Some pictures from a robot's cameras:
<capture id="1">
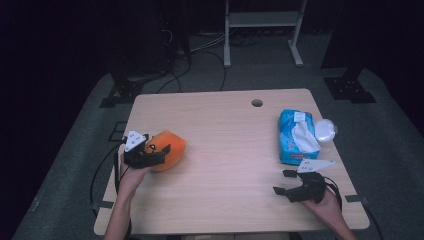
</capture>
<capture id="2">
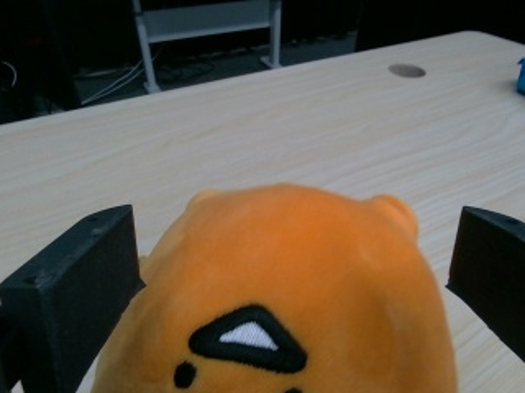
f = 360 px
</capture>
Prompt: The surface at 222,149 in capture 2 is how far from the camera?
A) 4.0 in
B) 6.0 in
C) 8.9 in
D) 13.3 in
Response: D

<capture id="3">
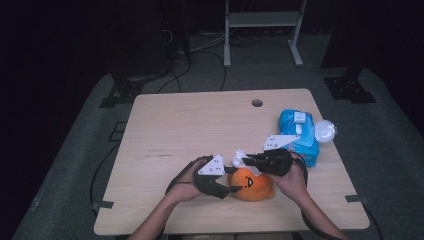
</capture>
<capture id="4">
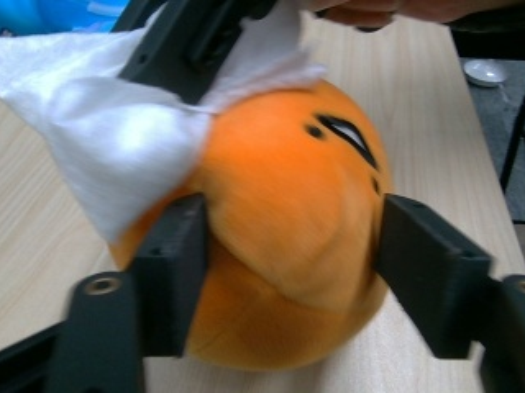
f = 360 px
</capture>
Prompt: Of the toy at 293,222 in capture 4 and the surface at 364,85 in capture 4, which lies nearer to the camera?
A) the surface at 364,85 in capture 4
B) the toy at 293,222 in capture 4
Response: B

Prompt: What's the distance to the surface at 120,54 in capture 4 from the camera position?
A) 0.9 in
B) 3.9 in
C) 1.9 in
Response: B

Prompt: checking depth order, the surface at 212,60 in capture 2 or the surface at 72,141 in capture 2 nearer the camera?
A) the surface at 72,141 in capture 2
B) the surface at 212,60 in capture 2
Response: A

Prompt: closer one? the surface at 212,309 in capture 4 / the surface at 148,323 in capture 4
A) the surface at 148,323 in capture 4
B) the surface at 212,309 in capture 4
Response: A

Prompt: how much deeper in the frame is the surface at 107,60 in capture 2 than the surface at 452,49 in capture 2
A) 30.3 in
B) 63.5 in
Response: B

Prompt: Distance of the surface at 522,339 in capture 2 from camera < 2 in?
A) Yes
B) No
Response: B

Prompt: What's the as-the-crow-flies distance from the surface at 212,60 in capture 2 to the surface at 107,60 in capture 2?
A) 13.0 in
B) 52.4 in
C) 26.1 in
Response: C

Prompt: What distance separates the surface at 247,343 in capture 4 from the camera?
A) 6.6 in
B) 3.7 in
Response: B

